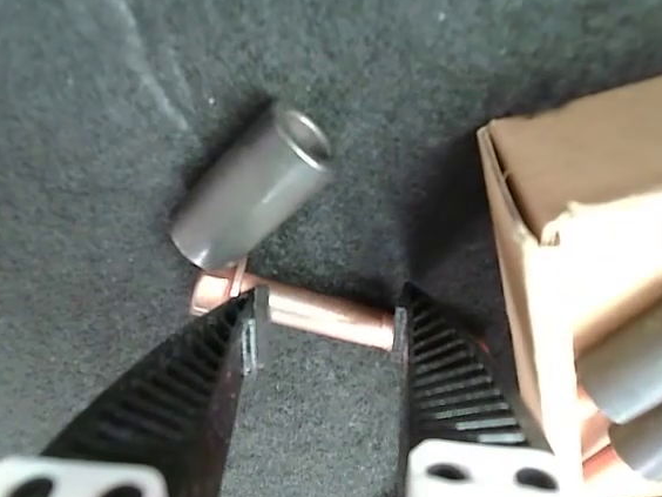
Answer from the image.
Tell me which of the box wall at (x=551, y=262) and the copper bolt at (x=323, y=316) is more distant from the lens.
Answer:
The copper bolt.
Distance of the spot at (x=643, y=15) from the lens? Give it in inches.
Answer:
3.5in.
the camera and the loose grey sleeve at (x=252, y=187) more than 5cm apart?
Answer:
Yes.
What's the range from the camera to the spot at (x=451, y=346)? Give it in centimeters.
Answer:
10.3cm.
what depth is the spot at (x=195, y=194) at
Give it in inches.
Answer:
4.3in.
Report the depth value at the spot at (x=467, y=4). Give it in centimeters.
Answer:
9.0cm.
